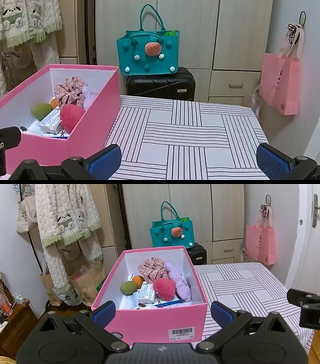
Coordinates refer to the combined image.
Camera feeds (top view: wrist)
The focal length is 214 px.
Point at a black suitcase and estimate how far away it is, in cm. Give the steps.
Pixel: (160, 85)
Edges: (126, 79), (195, 84)
Span in the image = sqrt((195 - 126)^2 + (84 - 79)^2) = 69 px
Actual span ≈ 34.2 cm
Distance = focal length * actual span / span in the image = 214 * 34.2 / 69 = 106.1 cm
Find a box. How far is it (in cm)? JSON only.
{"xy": [87, 131], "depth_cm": 29.5}
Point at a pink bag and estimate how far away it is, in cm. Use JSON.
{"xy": [280, 82], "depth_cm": 96.2}
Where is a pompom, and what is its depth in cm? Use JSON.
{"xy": [71, 116], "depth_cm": 36.2}
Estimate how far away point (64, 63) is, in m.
1.220
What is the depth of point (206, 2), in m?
1.085
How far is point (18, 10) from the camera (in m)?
0.703
